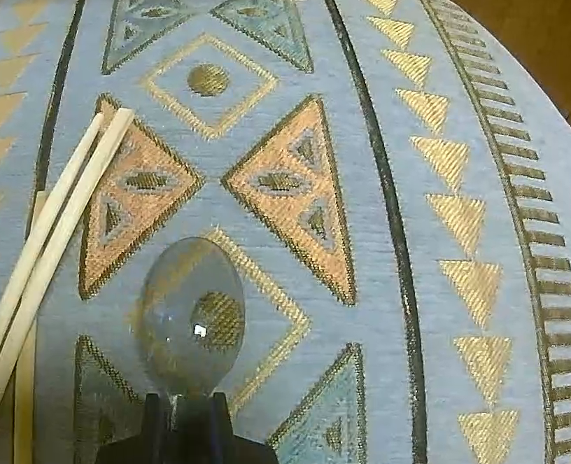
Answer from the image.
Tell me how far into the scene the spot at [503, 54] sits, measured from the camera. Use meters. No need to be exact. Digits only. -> 0.22
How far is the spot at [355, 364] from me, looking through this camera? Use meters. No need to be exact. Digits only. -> 0.13
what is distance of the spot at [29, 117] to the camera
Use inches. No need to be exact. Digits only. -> 6
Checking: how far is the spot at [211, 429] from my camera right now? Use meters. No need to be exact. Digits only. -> 0.10
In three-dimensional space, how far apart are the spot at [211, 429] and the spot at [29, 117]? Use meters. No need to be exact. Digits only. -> 0.15
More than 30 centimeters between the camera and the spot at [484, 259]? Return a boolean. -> false
